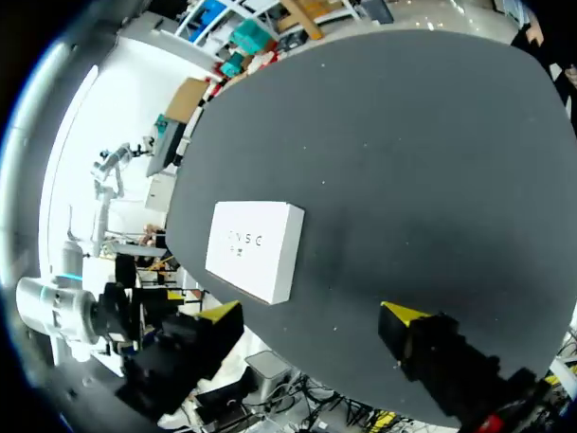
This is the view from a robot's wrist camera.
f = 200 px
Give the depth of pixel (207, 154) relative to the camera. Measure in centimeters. 61.1 cm, roughly.
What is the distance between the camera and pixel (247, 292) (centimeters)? Estimated at 29.5 cm.
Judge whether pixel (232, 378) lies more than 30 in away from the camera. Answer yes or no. yes
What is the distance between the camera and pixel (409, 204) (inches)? 8.1 in from the camera.
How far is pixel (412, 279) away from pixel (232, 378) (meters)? About 2.126 m.
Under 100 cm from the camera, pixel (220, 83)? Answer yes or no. no
